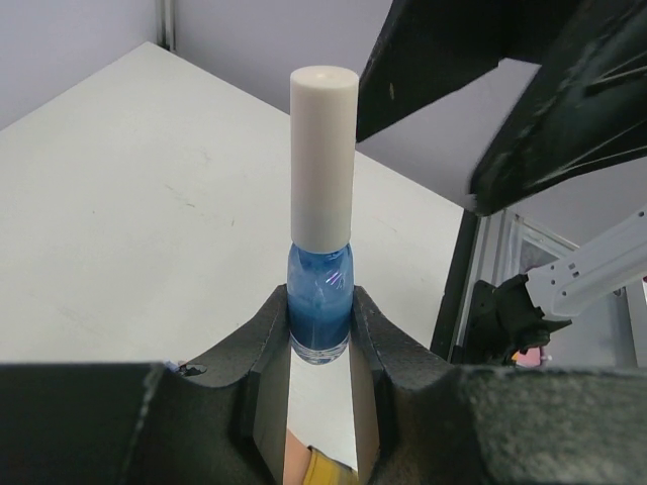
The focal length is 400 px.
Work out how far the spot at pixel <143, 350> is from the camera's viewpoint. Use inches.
18.3
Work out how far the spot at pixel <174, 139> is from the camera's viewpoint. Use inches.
25.5
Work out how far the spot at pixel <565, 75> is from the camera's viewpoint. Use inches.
3.4
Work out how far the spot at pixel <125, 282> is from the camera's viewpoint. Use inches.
19.7
